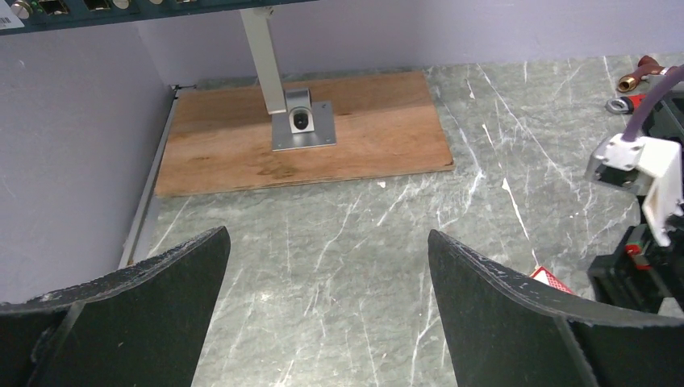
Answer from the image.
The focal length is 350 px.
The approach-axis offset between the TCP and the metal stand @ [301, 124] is 32.8 centimeters.
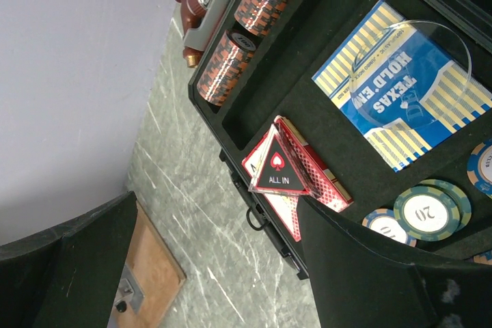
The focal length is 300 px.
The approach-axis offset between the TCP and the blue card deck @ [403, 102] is 6.3 centimeters.
